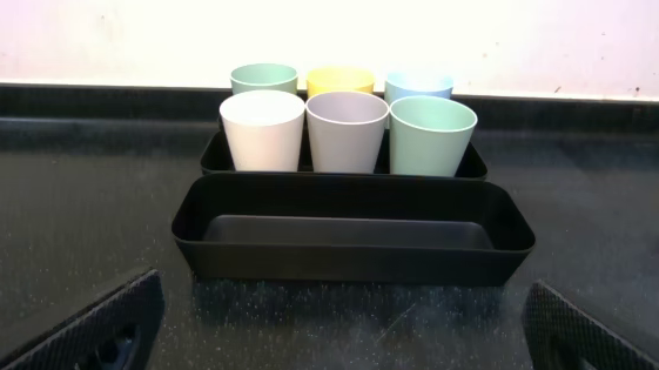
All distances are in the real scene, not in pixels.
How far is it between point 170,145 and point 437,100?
1.044ft

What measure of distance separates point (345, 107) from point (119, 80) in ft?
1.107

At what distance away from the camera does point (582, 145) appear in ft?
1.636

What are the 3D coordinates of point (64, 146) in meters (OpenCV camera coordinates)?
(-0.325, -0.047, 0.456)

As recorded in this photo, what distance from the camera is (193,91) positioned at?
49.2cm

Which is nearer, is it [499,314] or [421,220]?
[499,314]

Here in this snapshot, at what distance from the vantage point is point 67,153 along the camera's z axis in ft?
1.452

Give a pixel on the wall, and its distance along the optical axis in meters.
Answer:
[331, 14], 0.466 meters

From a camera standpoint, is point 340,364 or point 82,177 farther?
point 82,177

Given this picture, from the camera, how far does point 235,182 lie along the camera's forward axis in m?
0.324

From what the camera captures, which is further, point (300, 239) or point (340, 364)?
point (300, 239)

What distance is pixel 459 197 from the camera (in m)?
0.334

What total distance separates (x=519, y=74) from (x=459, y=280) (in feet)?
1.141

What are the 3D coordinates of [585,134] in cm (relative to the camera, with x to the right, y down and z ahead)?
(34.6, -6.8, 51.6)

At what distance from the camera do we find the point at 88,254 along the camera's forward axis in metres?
0.307

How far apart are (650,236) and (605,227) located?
0.035 meters

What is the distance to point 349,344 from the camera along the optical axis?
24.7cm

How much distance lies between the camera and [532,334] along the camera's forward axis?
0.094 metres
